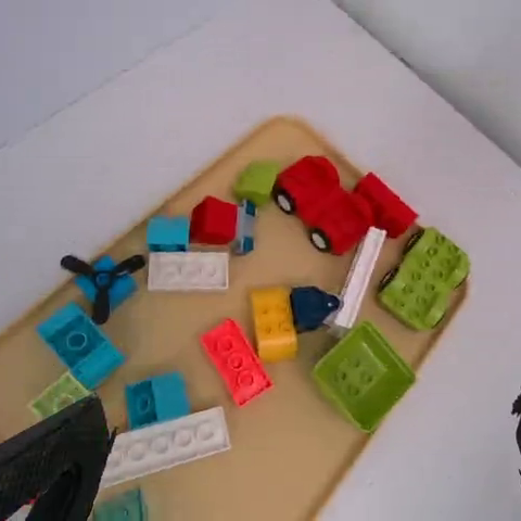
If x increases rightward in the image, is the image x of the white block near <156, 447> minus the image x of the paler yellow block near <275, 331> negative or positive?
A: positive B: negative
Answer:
B
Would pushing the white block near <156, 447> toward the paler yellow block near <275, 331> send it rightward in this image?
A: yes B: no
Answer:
A
